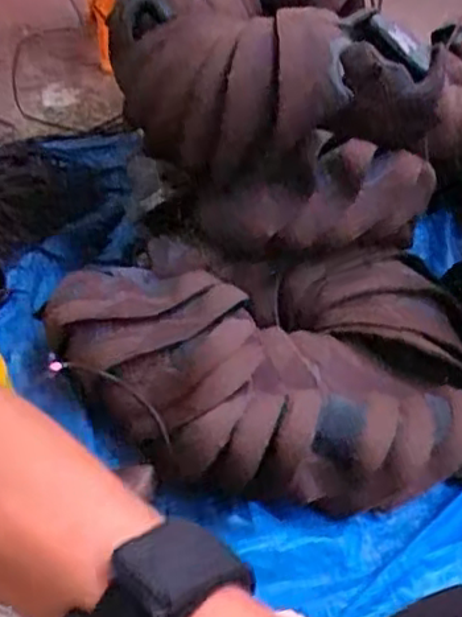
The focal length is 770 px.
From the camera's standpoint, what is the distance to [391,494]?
2.568 feet

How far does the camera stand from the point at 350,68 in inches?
35.21

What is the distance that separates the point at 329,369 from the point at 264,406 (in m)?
0.091

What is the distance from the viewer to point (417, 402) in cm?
80.5

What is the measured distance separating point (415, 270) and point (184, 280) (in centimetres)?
26.2

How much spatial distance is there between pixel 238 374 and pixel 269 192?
0.269 meters

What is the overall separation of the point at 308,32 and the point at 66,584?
32.87 inches

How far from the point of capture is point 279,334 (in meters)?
0.842

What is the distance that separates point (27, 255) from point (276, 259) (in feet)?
1.141

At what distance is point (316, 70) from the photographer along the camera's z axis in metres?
0.969

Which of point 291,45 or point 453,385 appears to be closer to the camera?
point 453,385

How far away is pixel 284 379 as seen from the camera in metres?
0.779

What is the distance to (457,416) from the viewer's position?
811 millimetres

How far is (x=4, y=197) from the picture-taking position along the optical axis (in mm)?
979

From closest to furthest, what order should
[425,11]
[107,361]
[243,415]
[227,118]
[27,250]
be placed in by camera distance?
[243,415] < [107,361] < [227,118] < [27,250] < [425,11]

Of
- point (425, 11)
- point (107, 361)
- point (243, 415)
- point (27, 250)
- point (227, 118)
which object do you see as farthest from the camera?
point (425, 11)

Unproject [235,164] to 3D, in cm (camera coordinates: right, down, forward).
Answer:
(0.6, -18.5, 99.1)

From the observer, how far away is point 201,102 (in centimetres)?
86.2

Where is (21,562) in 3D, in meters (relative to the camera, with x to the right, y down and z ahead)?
(-0.054, 0.065, 0.200)

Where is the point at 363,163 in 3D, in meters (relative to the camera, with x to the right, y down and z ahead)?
(0.151, -0.166, 0.881)

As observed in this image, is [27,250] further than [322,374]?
Yes

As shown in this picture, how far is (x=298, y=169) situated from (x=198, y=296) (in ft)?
0.646

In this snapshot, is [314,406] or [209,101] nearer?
[314,406]
